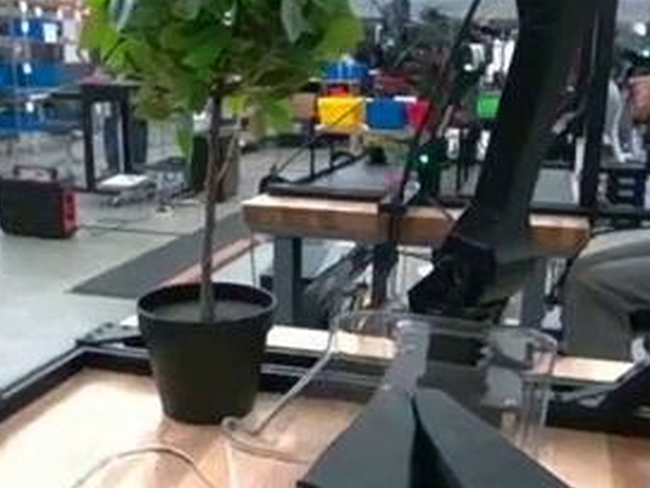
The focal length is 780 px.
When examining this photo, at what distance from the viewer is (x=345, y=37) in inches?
25.49

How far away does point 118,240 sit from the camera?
5449 mm

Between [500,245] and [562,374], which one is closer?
[500,245]

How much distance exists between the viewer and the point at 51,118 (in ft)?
18.768

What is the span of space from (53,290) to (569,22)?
13.724 ft

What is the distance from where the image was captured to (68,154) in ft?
19.913

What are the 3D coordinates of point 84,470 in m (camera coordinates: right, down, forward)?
(-0.188, 0.178, 0.604)

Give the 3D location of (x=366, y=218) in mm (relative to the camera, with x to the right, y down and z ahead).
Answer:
(104, -58, 1900)

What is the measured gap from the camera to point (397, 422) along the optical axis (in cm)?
9.1

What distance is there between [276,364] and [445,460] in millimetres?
712

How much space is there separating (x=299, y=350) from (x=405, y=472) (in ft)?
2.428

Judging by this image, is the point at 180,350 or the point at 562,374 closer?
the point at 180,350

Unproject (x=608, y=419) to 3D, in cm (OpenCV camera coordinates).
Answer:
(25.8, 16.0, 68.5)

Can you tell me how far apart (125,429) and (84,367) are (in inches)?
5.90

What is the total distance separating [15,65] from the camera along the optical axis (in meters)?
5.335

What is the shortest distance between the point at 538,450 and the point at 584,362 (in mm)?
163

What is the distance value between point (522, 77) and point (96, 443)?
46.1cm

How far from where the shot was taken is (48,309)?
4039mm

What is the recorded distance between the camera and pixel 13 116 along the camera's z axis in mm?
5509

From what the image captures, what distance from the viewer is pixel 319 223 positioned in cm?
194.8
